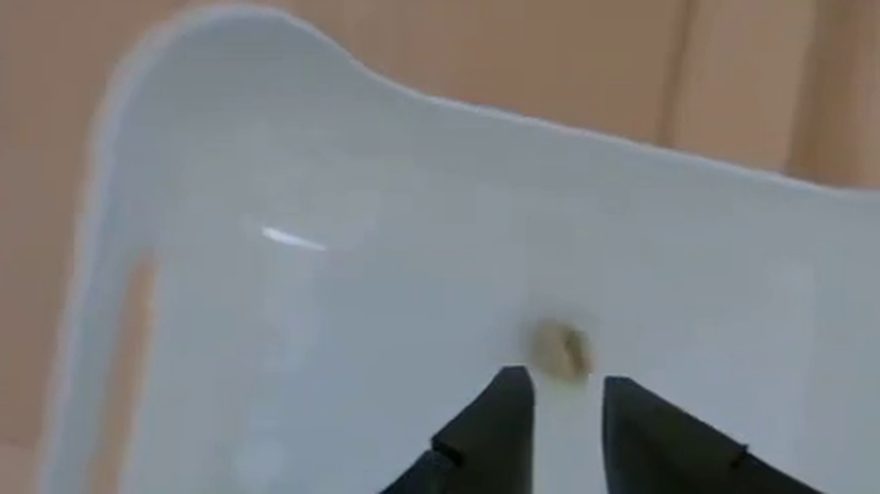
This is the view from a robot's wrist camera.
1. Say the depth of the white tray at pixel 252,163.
~17.5 centimetres
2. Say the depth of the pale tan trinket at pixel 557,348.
~19.9 centimetres
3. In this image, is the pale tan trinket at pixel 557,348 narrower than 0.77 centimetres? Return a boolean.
false
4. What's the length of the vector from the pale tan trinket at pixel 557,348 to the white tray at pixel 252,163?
~10.2 centimetres
